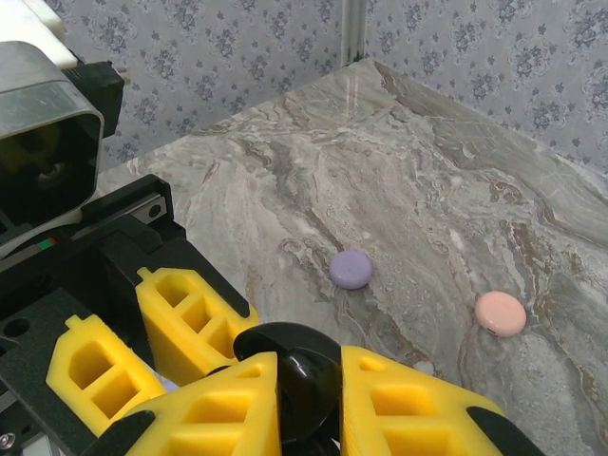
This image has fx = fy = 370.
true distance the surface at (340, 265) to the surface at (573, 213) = 329 mm
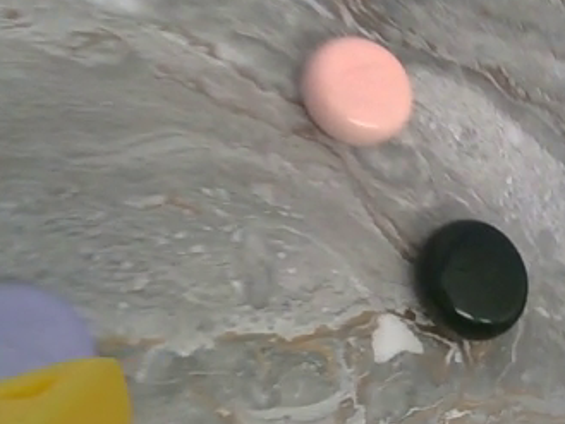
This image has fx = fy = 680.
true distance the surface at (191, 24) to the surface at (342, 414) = 165 mm
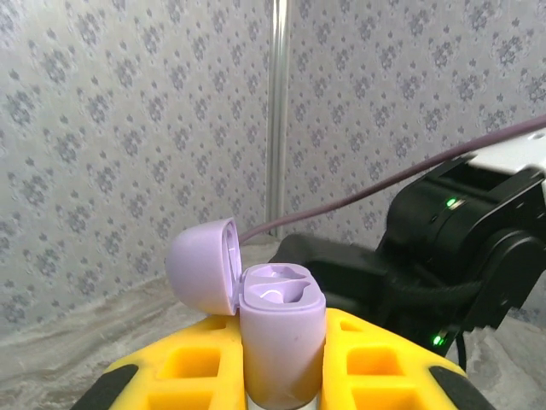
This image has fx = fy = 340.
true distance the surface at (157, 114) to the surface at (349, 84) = 472 mm
